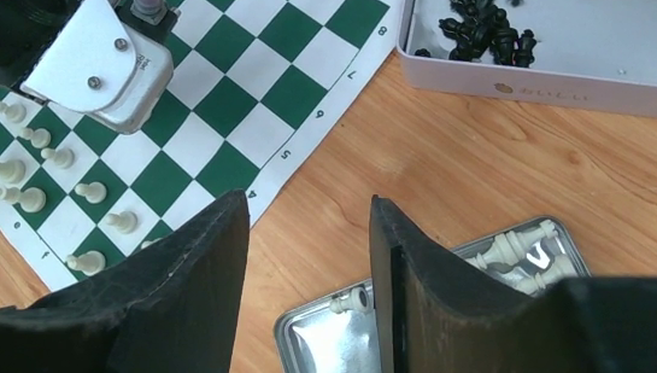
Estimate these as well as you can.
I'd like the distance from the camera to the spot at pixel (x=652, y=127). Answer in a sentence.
Measured from the camera, the spot at pixel (x=652, y=127) is 32.2cm away.
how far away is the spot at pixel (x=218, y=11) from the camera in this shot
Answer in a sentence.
In this image, the depth of the spot at pixel (x=218, y=11) is roughly 40.0cm.
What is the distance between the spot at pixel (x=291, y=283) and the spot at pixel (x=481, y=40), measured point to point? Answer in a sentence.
In the real scene, the spot at pixel (x=291, y=283) and the spot at pixel (x=481, y=40) are separated by 20.5cm, point to point.
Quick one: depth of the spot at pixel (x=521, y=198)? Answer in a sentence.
The distance from the camera to the spot at pixel (x=521, y=198) is 33.1cm.
